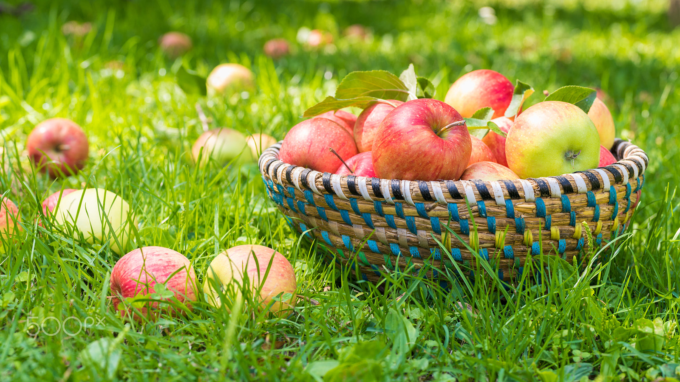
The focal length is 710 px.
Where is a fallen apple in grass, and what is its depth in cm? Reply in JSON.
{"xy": [251, 279], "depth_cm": 52.9}
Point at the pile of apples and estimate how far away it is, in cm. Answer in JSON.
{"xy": [451, 137], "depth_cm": 56.4}
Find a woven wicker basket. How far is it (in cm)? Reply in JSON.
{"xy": [438, 204], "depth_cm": 52.5}
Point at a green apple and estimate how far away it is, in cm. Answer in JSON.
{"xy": [552, 141], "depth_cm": 57.4}
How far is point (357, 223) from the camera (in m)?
0.555
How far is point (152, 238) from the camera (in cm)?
60.9
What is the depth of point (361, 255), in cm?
56.5
